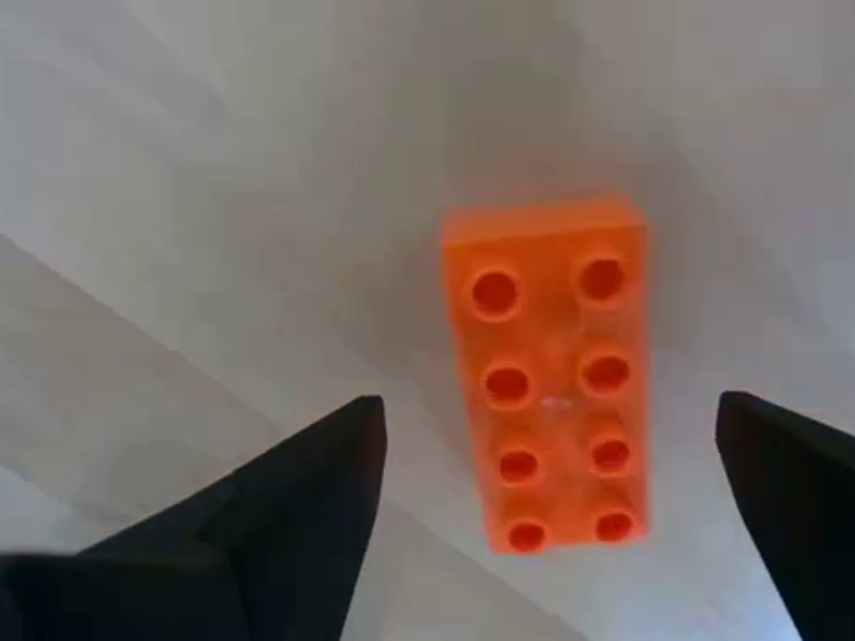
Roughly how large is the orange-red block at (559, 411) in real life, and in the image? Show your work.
True size: about 6.6 cm
Endpoints: (540, 205), (572, 545)
Apparent size = sqrt((572 - 540)^2 + (545 - 205)^2) = 342 px
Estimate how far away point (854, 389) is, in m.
0.120
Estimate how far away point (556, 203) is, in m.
0.105
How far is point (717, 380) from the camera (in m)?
0.121
